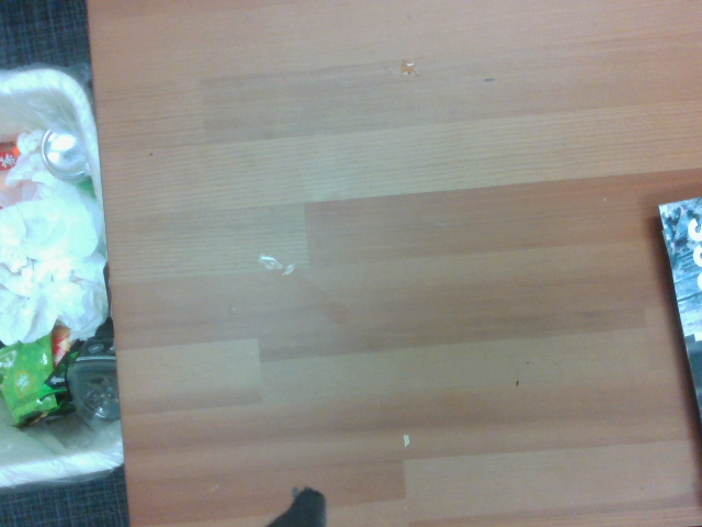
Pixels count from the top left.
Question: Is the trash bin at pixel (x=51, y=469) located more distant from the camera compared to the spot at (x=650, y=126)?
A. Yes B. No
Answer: A

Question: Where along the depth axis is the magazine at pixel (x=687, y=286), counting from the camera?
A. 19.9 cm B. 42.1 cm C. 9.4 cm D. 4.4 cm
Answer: B

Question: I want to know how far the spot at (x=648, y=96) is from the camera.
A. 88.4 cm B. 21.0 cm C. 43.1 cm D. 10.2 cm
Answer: C

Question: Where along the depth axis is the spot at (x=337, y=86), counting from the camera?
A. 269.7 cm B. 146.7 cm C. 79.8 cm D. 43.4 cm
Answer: D

